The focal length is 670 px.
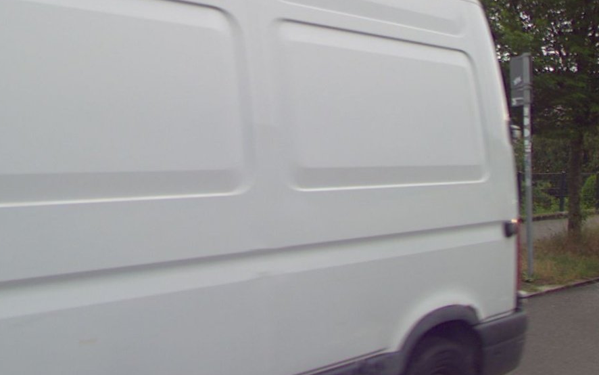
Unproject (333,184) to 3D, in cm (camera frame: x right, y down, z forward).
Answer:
(13, -2, 274)

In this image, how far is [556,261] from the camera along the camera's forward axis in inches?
382

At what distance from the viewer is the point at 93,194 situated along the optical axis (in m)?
1.98

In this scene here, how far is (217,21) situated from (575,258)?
9658mm

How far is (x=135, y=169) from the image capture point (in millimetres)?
2077

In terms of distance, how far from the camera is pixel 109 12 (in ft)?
6.93

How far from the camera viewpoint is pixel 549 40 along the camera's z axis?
1075cm

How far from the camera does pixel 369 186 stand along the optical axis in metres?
2.91

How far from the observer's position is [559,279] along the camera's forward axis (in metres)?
9.22

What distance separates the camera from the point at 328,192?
273 cm

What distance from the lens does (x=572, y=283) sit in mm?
9227

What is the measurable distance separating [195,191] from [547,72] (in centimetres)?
884

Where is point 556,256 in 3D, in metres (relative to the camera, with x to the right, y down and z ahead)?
(3.95, 1.02, 10.97)

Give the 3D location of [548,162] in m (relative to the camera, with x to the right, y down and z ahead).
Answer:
(12.49, -1.24, 35.53)
